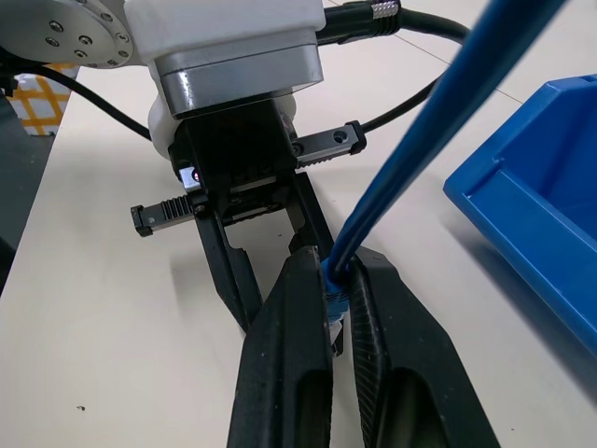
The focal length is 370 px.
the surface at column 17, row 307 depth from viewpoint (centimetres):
17.8
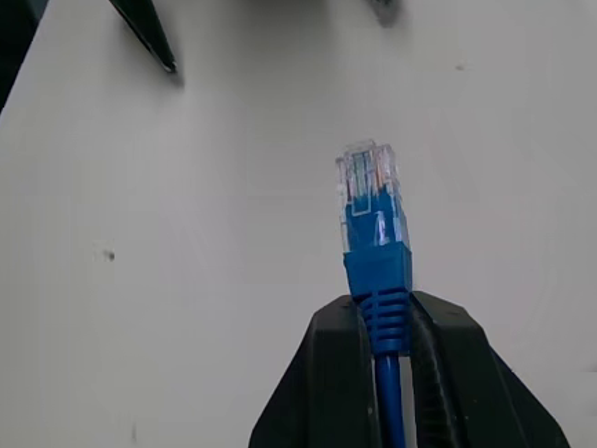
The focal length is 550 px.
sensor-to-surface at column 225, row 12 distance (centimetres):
20.8
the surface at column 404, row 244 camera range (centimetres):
10.3
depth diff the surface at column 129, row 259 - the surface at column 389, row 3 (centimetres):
-5.2
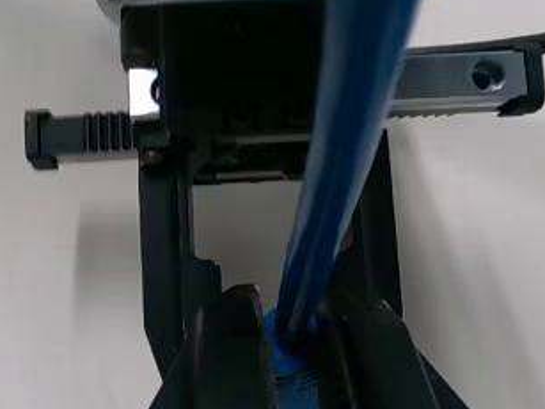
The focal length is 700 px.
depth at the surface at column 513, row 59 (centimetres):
13.4
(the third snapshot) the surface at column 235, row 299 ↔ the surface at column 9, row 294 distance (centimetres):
10.6
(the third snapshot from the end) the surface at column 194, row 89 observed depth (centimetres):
9.2
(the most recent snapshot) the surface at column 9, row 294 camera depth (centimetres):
17.0
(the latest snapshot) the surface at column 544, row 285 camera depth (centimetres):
19.5
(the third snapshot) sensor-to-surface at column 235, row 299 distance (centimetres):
8.4
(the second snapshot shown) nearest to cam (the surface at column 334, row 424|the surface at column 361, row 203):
surface at column 334, row 424
